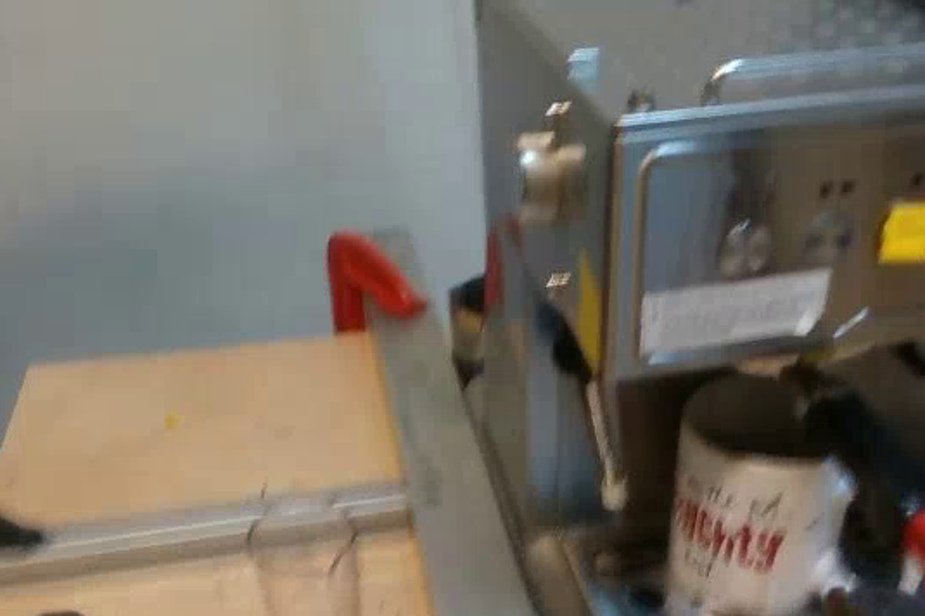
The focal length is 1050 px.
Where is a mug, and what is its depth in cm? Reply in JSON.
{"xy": [737, 519], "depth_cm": 48.2}
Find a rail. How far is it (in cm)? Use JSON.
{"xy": [142, 537], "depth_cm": 63.5}
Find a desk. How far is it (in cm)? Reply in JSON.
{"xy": [142, 433], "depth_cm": 75.1}
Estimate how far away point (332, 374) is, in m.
0.806
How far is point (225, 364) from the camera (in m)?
0.825
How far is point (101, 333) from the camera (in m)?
1.171
